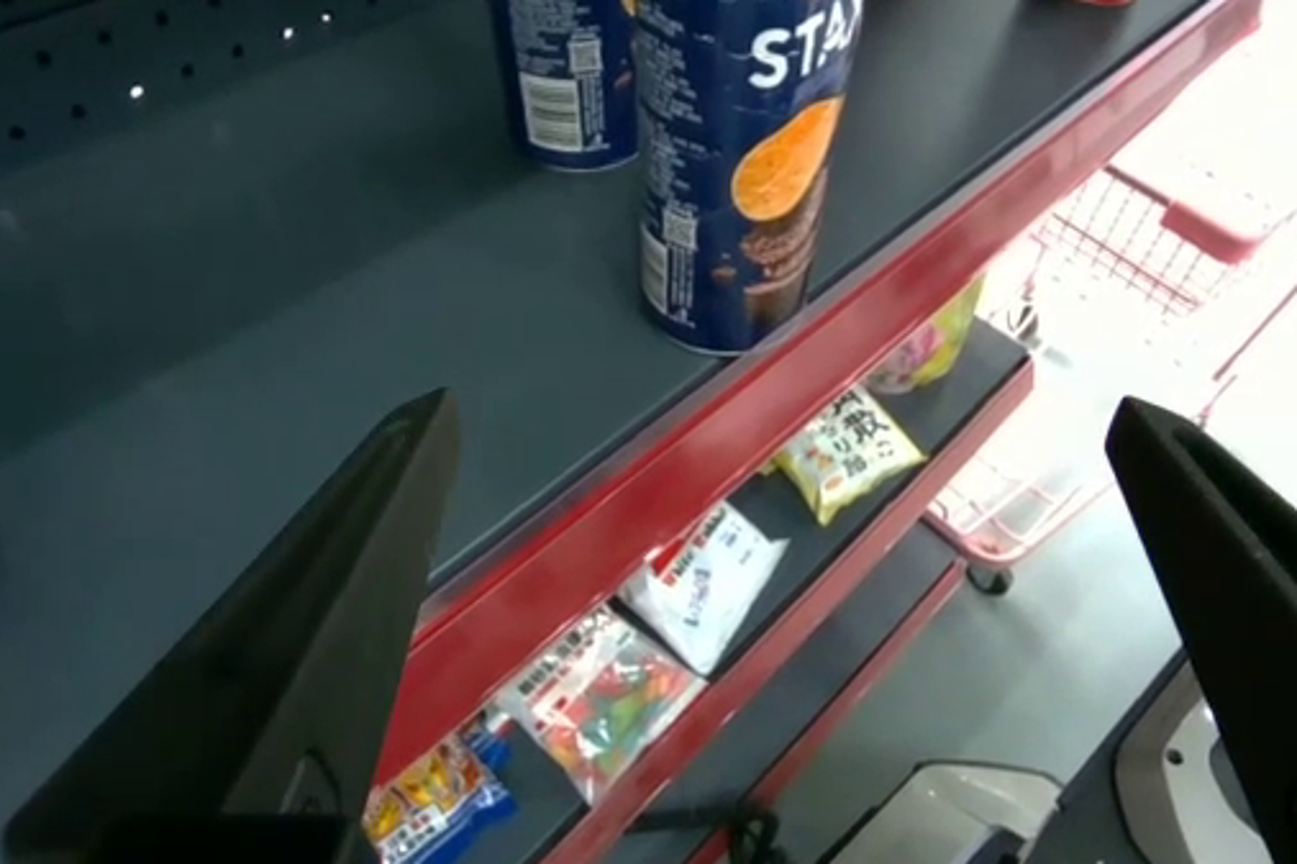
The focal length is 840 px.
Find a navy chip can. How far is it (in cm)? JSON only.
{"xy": [742, 44], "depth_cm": 23.0}
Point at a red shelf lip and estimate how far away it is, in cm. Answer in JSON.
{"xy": [565, 560], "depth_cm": 28.7}
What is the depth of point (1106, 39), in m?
0.480
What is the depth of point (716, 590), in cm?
70.5
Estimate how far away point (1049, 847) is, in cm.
37.1
